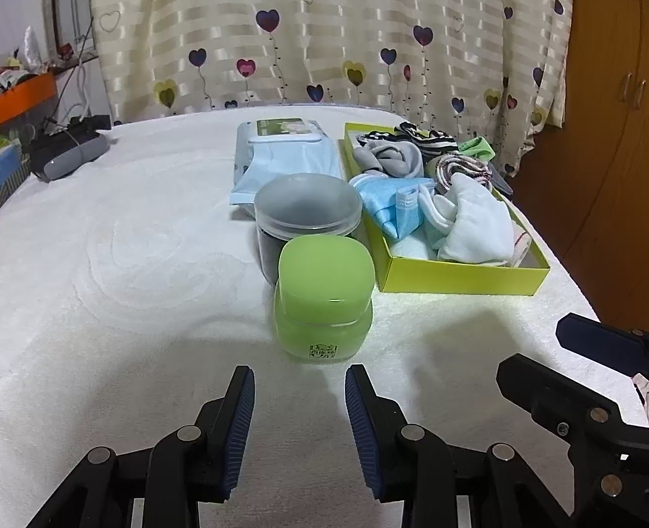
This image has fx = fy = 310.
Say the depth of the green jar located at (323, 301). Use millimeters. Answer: Close to 140 mm.
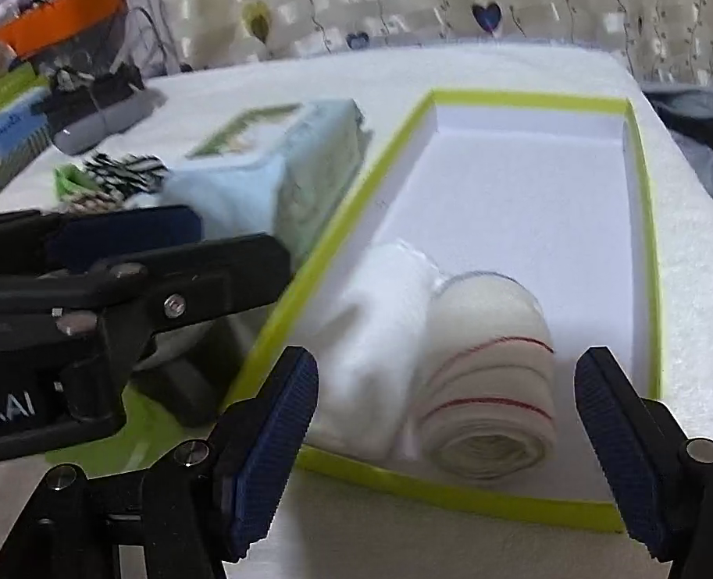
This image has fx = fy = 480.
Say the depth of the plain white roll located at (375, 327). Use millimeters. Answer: Close to 207 mm.
